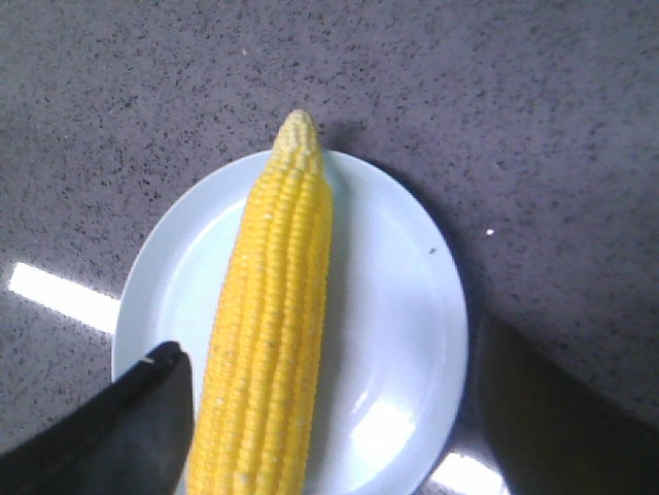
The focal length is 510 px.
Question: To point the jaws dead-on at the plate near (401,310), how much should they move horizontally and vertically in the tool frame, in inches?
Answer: 1.2 in right, 1.6 in down.

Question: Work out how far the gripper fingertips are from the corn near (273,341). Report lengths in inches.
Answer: Approx. 3.5 in.

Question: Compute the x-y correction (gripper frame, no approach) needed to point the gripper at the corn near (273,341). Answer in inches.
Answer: 1.0 in left, 1.6 in down.

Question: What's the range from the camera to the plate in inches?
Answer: Approx. 8.9 in.

